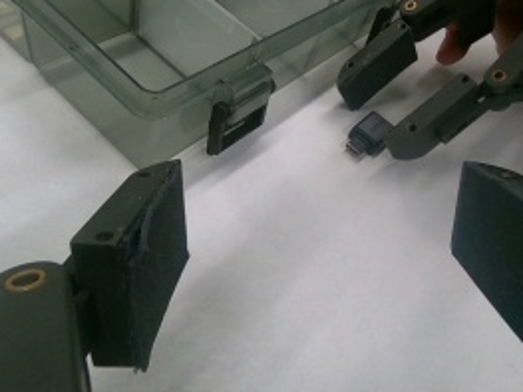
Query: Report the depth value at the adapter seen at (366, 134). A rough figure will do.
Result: 0.19 m.
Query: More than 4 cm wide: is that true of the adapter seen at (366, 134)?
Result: No.
